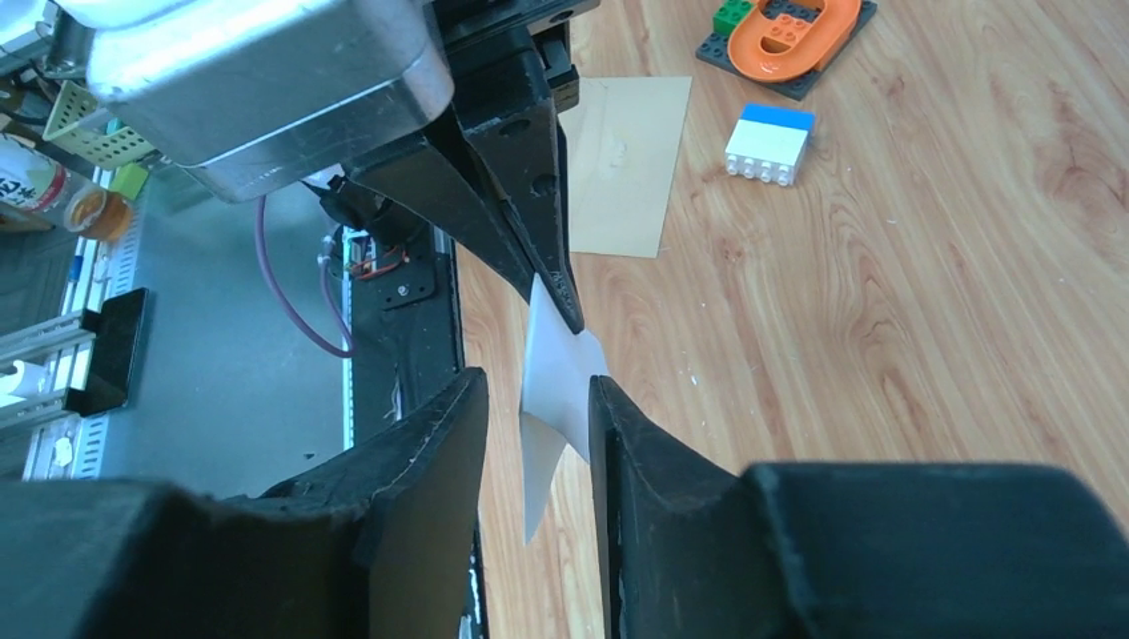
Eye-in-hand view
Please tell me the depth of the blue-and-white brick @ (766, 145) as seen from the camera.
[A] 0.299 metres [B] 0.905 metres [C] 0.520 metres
C
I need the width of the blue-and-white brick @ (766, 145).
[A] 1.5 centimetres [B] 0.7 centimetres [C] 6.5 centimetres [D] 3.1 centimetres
C
